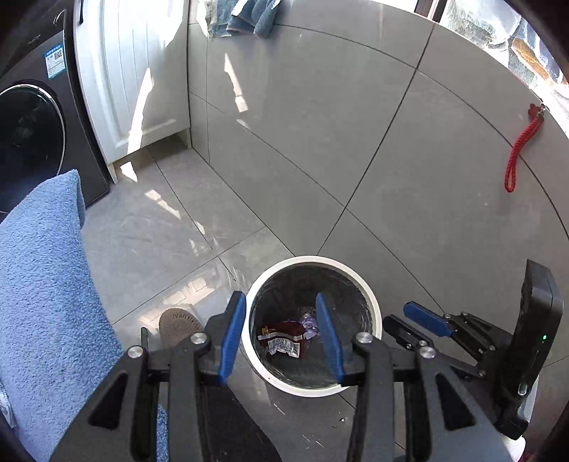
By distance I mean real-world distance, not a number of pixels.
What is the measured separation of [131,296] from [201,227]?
0.335 meters

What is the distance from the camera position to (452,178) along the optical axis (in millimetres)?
226

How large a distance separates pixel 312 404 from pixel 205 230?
25.22 inches

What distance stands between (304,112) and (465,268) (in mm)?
409

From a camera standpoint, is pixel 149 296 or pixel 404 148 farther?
pixel 149 296

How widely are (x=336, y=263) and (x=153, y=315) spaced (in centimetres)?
52.6

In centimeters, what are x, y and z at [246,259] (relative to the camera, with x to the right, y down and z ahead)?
(-10.8, 6.2, 68.1)

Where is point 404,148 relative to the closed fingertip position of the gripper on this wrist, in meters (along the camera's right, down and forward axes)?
(0.183, -0.170, 0.136)

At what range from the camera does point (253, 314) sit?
34.1 cm

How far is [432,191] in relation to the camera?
0.865 ft

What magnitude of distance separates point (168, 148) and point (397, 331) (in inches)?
44.90

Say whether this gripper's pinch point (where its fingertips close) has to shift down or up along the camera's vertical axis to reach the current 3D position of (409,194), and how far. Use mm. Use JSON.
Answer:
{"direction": "up", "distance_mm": 107}

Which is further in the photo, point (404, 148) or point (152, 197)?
point (152, 197)

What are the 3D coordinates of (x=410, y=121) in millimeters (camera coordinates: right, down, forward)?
(182, -167, 233)

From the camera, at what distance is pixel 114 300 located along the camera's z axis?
1.704ft

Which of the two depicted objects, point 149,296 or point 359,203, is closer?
point 359,203

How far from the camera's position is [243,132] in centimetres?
56.4

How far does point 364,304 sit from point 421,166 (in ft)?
0.875

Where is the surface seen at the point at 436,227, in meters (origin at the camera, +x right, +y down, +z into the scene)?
(0.250, -0.019, 0.287)

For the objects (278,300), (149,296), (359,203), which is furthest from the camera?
(149,296)

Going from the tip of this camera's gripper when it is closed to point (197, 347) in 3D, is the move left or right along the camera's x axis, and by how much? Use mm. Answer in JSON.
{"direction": "left", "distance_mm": 32}

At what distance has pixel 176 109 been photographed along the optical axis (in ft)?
2.328

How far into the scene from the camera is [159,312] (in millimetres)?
540

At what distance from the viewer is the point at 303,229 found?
1.943 ft

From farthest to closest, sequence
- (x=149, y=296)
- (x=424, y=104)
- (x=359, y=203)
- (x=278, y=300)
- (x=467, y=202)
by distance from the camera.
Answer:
(x=149, y=296) → (x=278, y=300) → (x=359, y=203) → (x=467, y=202) → (x=424, y=104)

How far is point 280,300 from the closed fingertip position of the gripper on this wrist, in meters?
0.341

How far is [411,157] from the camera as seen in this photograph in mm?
266
